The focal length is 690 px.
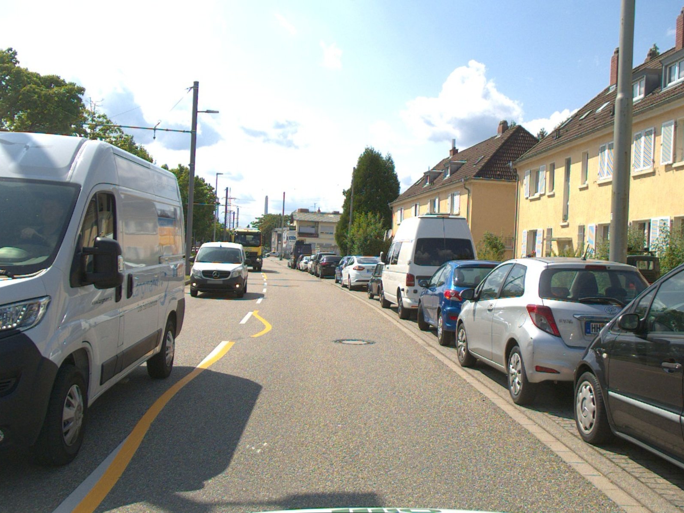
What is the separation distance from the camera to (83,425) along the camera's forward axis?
5.21 m

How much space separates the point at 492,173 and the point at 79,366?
135ft

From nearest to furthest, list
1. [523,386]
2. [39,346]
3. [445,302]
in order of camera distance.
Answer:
[39,346] < [523,386] < [445,302]

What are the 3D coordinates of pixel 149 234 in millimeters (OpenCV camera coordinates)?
(-1984, -213, 7127)

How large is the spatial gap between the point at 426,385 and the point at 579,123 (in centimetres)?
2633

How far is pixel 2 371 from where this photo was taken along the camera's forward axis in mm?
4577

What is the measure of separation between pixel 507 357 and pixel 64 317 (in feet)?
15.4

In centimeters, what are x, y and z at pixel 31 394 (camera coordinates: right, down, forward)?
(-214, 91, 479)

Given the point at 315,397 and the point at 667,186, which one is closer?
the point at 315,397

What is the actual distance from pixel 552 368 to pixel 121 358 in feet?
13.5

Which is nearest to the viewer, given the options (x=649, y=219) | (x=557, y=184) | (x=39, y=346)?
(x=39, y=346)

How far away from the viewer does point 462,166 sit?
51.5m

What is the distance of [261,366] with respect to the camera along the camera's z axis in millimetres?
9273

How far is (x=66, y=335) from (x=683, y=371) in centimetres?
420

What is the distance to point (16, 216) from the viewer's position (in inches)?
259

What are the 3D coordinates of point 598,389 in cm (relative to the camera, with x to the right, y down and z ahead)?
(212, 105, 569)

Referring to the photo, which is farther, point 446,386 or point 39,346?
point 446,386

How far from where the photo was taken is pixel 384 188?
79.7 m

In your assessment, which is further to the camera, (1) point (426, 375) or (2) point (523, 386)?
(1) point (426, 375)

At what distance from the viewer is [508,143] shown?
46.1 meters

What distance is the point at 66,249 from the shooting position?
19.2ft

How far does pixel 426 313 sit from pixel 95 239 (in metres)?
9.45

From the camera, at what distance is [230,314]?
1667 centimetres
